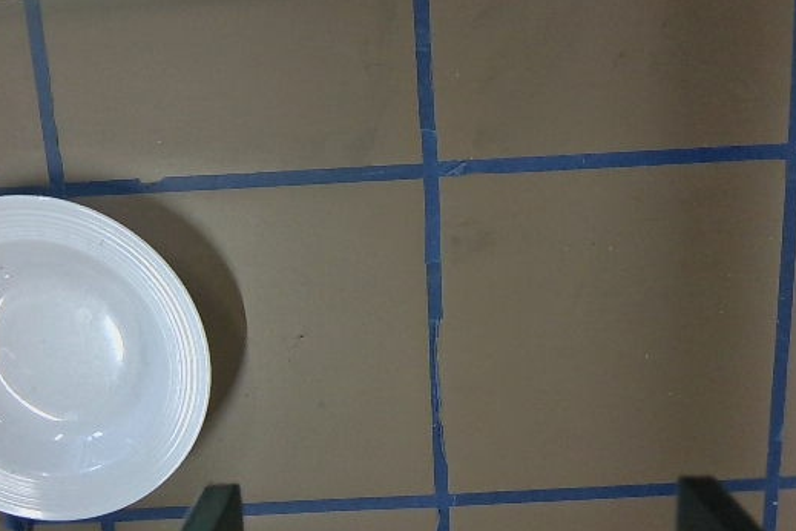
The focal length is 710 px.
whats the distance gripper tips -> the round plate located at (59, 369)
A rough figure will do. 41 cm
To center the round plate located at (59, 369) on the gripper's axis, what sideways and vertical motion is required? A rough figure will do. left by 25 cm, down by 6 cm
